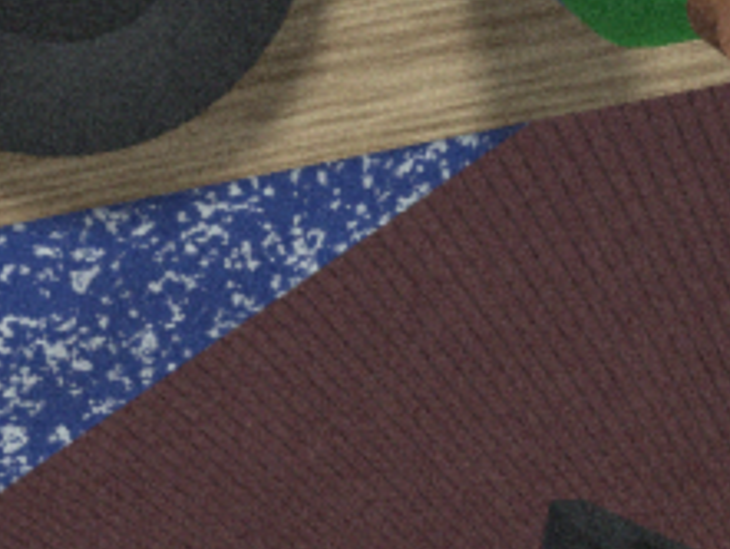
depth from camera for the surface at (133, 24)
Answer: 33.4 centimetres
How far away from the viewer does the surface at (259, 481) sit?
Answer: 152.3 centimetres
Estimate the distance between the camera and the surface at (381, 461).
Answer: 157.3 centimetres
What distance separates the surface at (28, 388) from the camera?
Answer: 41.1 centimetres
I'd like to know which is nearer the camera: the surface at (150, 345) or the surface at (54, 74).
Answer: the surface at (54, 74)
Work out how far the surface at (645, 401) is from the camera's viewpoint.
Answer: 166.1 centimetres
